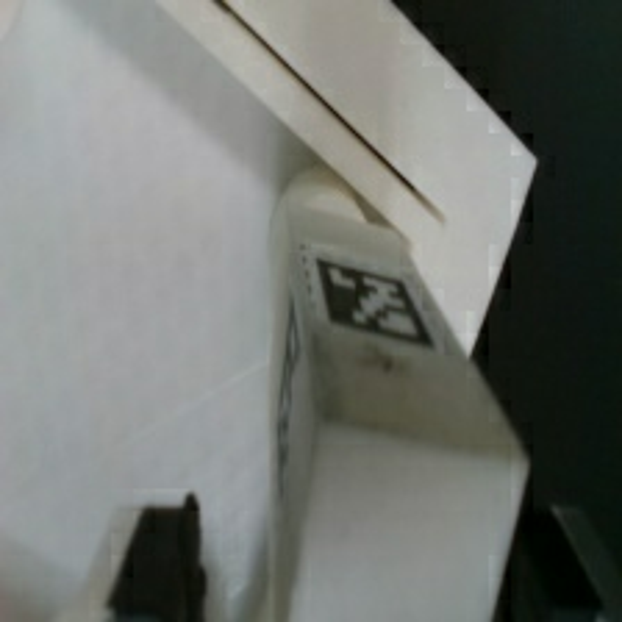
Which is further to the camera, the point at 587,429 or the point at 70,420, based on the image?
the point at 587,429

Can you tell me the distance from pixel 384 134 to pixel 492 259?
0.041 metres

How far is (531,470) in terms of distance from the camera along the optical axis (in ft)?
0.599

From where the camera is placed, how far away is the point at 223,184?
0.146m

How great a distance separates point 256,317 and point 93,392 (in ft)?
0.194

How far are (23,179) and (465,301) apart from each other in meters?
0.140

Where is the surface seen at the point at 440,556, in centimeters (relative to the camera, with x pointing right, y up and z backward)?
(1.9, -2.2, -6.8)

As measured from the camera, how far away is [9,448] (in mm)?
155

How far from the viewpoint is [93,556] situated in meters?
0.167

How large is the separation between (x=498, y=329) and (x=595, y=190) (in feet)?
0.146

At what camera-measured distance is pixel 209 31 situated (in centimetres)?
11.3

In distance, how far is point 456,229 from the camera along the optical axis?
130 millimetres

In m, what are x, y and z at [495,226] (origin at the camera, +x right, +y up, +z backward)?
(0.054, 0.013, -0.131)

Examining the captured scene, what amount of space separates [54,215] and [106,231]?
0.053 ft

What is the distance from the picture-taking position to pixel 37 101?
13.5 cm

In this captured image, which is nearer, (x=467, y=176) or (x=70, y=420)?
(x=467, y=176)

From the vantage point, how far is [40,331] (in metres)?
0.149

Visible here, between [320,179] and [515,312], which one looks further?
[515,312]

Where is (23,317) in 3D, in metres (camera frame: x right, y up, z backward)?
(-0.098, -0.002, -0.147)

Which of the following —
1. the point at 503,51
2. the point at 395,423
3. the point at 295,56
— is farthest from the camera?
the point at 503,51

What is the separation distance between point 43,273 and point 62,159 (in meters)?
0.023

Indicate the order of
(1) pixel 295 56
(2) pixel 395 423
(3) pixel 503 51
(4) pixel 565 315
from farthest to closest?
(4) pixel 565 315, (3) pixel 503 51, (1) pixel 295 56, (2) pixel 395 423

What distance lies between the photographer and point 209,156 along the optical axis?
144mm
